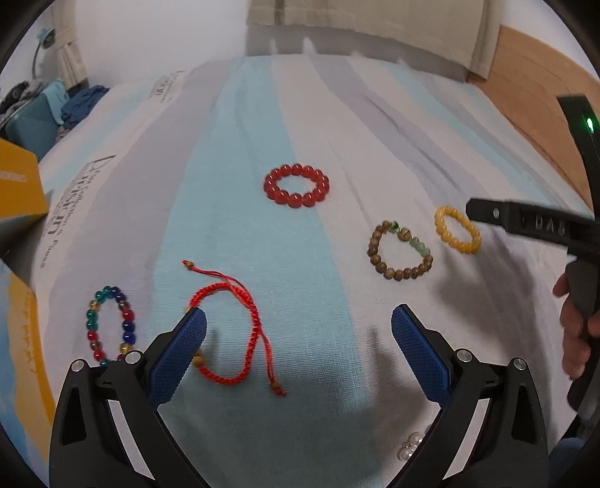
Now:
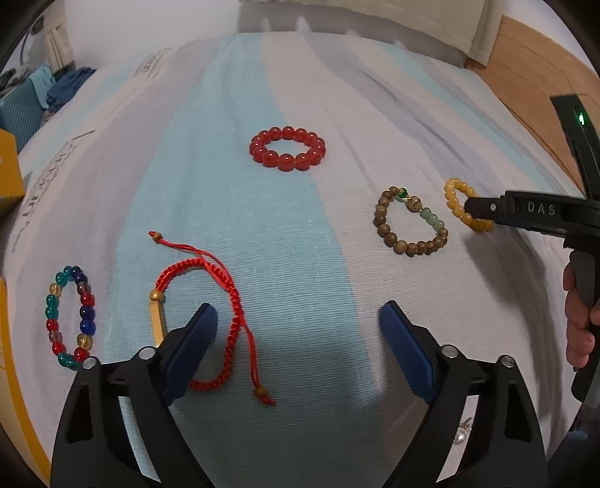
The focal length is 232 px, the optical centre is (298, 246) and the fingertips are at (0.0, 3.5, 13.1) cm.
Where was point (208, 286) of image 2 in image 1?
[232, 304]
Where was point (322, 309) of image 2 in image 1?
[325, 323]
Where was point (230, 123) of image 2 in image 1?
[246, 158]
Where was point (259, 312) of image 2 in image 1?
[276, 324]
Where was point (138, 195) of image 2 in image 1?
[169, 225]
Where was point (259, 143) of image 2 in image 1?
[272, 181]
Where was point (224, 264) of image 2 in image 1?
[246, 287]
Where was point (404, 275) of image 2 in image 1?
[393, 297]
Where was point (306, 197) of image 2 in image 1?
[313, 231]
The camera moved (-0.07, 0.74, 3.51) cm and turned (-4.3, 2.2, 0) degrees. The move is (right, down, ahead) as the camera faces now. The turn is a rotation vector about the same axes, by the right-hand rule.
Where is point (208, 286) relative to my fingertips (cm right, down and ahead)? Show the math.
Same point in image 1: (232, 304)
Lens distortion: too large to triangulate
Depth ≈ 11.7 cm
Right of the camera ≈ -4.8 cm
Down from the camera ≈ 2.1 cm
Offset = (right, down, depth) - fingertips = (-4.8, 2.1, 11.7) - (0.0, 3.5, 13.1) = (-4.8, -1.4, -1.4) cm
Would closing now pinch that exact spot? maybe
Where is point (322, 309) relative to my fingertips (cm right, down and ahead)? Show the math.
Same point in image 1: (325, 323)
Lens distortion: small
Without the rotation = (325, 323) rotated by (4.3, -2.2, 0) degrees = (316, 304)
Parallax in x = 316 - 322 = -6 px, too small to triangulate
Depth ≈ 11.6 cm
Right of the camera = (x - centre x) * depth / focal length = (322 - 298) * 11.6 / 232 = 1.2 cm
Down from the camera = (y - centre y) * depth / focal length = (309 - 246) * 11.6 / 232 = 3.1 cm
Offset = (right, down, depth) - fingertips = (1.2, 3.1, 11.6) - (0.0, 3.5, 13.1) = (1.2, -0.4, -1.5) cm
Would closing now pinch that exact spot? yes
